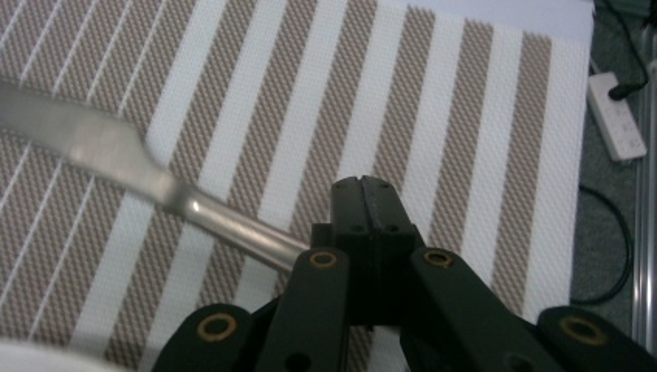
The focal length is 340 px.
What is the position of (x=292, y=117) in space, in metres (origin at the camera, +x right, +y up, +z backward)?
(-0.013, 0.024, -0.119)

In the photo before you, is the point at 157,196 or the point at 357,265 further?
the point at 157,196

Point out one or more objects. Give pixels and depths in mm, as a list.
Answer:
- table knife [155,186]: 112 mm

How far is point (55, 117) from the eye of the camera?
4.57 inches

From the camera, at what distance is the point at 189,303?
10.5 cm

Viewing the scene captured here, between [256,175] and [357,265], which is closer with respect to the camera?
[357,265]

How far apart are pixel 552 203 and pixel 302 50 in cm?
10.3

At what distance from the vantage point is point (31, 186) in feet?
0.364

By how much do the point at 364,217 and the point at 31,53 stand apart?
135 mm

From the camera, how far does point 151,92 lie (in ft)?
0.391

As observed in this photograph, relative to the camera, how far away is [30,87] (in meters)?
0.118

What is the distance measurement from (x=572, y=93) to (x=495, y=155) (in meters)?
0.041

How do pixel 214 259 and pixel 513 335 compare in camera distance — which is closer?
pixel 513 335

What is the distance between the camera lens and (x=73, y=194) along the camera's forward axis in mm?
111

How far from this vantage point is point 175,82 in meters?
0.120

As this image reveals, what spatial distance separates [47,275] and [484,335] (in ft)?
0.409

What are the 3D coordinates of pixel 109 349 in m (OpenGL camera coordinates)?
(-0.066, -0.050, -0.101)

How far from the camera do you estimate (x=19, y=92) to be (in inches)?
4.64
